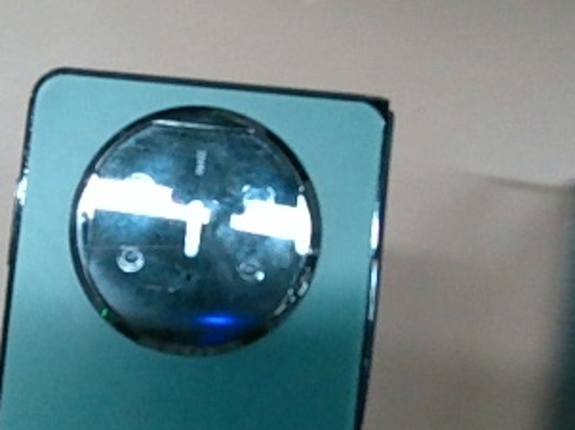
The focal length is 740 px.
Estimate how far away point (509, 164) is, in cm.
33.2
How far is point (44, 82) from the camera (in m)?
0.14
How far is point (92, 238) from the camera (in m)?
0.14
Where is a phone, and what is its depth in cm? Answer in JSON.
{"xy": [195, 293], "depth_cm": 13.6}
